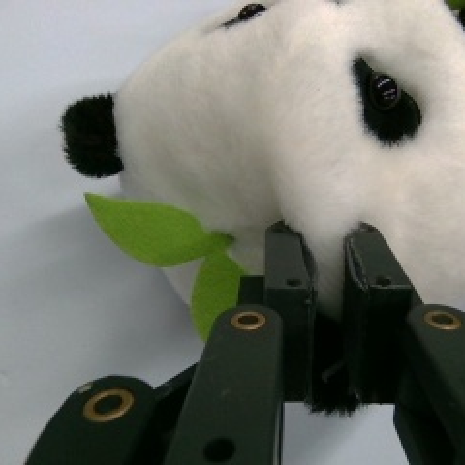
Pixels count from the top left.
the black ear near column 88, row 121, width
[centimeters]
1.6
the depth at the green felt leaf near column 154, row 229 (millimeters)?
133
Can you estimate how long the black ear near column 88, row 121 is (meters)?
0.025
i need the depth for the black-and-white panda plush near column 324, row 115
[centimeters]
11.1
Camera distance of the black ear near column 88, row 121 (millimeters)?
130
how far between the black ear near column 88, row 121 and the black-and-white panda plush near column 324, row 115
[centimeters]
7.4
